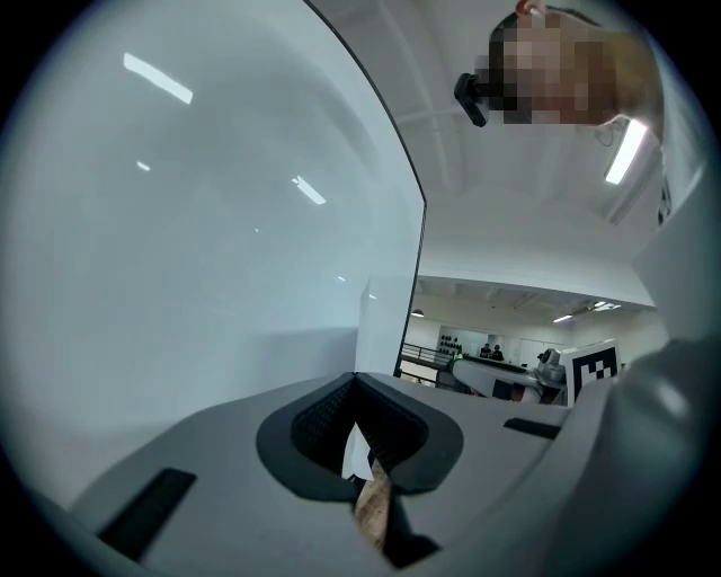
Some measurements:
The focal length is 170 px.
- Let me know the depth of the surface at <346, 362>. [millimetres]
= 245
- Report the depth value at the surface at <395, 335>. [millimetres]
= 414
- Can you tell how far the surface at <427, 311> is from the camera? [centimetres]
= 607.6
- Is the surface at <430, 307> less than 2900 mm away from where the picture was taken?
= no
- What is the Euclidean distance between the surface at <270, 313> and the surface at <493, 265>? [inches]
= 118.7
